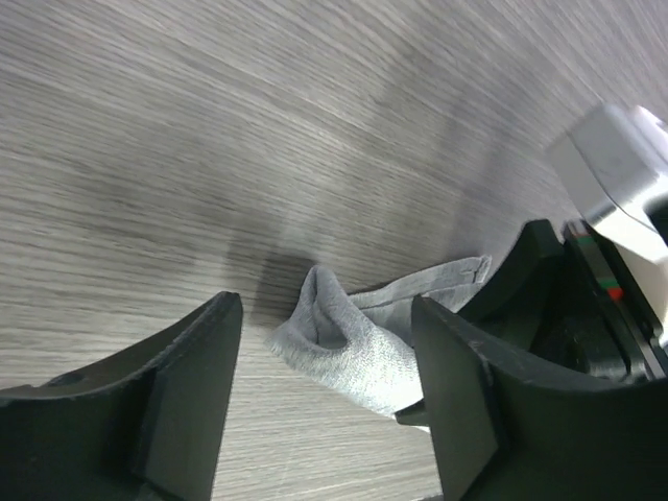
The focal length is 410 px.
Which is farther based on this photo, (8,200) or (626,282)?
(626,282)

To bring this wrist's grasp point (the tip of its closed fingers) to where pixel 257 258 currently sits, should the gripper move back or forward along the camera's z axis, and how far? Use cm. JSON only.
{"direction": "forward", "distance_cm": 3.0}

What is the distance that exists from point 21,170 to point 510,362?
5.83 inches

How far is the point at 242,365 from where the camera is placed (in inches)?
7.52

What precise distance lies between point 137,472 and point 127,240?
0.099 meters

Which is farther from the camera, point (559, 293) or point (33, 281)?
point (559, 293)

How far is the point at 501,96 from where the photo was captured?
0.236 m

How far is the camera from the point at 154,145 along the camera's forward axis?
0.475 ft

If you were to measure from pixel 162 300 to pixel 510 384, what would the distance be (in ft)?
0.443

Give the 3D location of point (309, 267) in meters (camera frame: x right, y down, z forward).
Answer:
(-0.012, 0.007, 0.196)

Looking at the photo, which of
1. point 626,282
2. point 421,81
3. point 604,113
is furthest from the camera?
point 421,81

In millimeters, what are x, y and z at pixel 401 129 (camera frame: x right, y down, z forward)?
(33, -61, 203)

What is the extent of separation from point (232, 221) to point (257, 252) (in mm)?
18

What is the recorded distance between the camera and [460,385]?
93 mm

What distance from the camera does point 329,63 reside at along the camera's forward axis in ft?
0.565

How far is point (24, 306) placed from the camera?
137 millimetres

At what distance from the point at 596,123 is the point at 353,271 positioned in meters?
0.123

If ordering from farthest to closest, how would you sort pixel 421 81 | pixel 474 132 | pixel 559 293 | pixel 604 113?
pixel 474 132, pixel 421 81, pixel 559 293, pixel 604 113

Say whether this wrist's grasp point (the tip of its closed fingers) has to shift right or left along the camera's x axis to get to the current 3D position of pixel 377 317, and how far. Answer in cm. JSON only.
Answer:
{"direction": "right", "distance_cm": 2.7}

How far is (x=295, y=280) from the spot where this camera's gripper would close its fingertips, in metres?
0.047

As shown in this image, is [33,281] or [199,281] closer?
[33,281]

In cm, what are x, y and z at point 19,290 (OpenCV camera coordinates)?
(-10.5, 1.3, 13.4)

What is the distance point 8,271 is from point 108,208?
0.118 ft

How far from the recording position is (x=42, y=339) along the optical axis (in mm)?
142

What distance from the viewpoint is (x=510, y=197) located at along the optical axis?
0.269 m

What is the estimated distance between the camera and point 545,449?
0.059 m

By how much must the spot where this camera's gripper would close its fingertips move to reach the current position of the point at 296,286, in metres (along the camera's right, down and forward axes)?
(-0.015, -0.002, 0.046)
